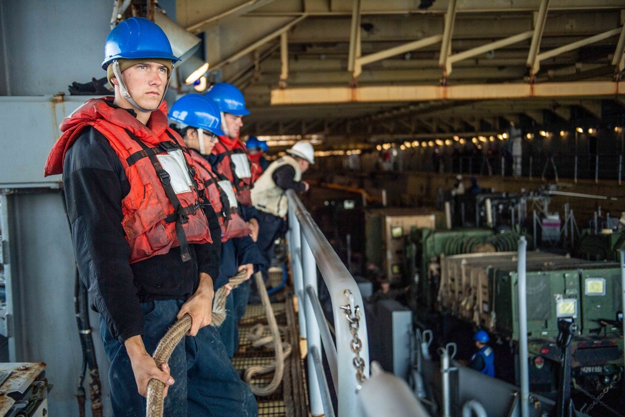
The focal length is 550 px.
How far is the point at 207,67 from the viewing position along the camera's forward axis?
5.20 meters

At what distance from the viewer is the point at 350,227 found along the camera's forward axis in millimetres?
18609

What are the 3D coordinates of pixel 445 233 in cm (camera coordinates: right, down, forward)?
(322, 60, 1327)

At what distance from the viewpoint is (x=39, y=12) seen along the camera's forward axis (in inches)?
143

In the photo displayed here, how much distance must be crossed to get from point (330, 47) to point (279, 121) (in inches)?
484

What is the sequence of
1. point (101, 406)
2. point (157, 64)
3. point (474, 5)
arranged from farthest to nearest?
point (474, 5)
point (101, 406)
point (157, 64)

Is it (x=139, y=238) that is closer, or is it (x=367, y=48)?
(x=139, y=238)

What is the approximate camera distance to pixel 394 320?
961 centimetres

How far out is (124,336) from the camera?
1853 millimetres

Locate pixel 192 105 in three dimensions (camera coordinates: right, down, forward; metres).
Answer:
(-0.81, -0.70, 3.72)

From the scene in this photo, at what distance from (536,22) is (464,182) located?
1719 cm

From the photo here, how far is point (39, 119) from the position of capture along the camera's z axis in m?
3.29

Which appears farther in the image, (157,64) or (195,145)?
(195,145)

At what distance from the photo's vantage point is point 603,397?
9.16m

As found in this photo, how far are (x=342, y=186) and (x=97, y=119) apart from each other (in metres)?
35.0

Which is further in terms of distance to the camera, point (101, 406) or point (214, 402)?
point (101, 406)

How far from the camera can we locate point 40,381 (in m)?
2.28

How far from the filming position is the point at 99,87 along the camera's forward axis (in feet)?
11.4

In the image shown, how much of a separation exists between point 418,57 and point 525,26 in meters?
3.15

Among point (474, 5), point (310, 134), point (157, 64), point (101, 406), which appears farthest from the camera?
point (310, 134)

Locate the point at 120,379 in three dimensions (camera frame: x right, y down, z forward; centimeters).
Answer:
(-71, 63, 204)

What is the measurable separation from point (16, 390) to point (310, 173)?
45273 millimetres

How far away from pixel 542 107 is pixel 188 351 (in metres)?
21.3
